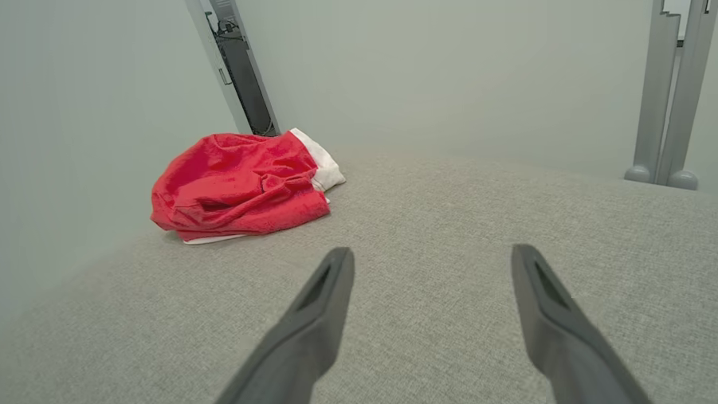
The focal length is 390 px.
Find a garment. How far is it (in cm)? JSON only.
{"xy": [232, 190], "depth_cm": 38.3}
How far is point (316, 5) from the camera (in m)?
0.86
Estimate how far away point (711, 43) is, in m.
0.51
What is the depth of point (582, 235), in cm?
29.4
